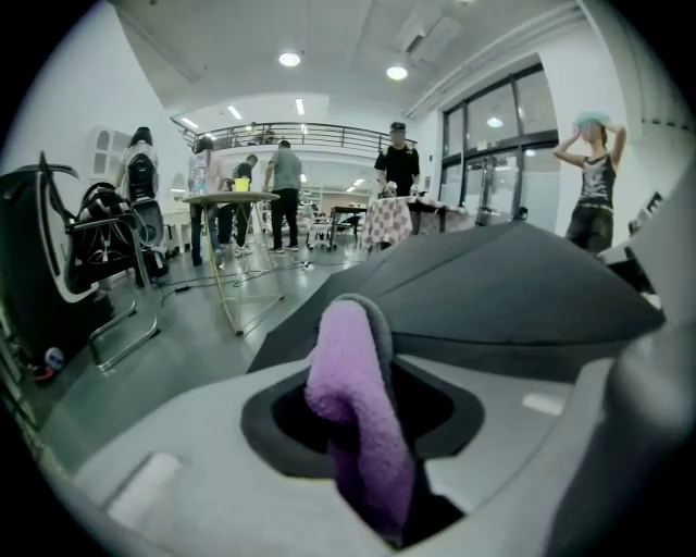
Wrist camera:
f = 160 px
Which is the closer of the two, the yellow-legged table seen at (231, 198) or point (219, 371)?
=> Point (219, 371), by the look of it.
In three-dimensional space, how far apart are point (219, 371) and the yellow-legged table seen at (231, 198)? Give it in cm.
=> About 74.6 cm apart.
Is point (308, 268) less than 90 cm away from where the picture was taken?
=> no
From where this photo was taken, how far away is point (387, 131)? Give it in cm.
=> About 447.4 cm from the camera.
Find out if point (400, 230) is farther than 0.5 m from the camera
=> yes
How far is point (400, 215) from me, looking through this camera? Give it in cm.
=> Roughly 118.3 cm from the viewpoint.
